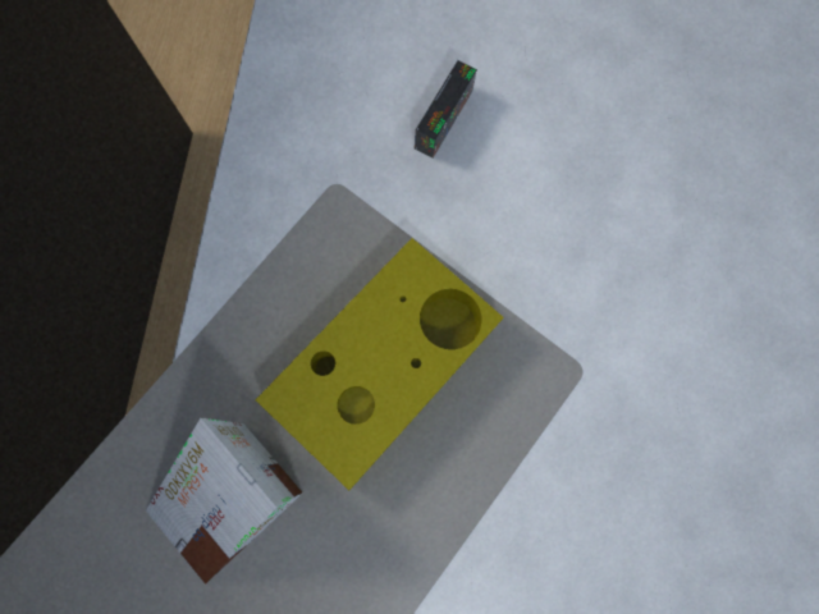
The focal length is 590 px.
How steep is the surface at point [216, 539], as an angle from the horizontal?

48 degrees.

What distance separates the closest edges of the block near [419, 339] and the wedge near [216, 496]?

0.024 metres.

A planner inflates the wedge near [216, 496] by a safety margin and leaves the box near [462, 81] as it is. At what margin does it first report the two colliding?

0.291 metres.

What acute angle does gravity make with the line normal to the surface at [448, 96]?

0 degrees.

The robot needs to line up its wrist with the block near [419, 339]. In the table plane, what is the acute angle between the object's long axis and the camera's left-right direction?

48 degrees.

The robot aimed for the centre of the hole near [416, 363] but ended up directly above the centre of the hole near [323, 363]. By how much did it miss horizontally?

0.074 metres.

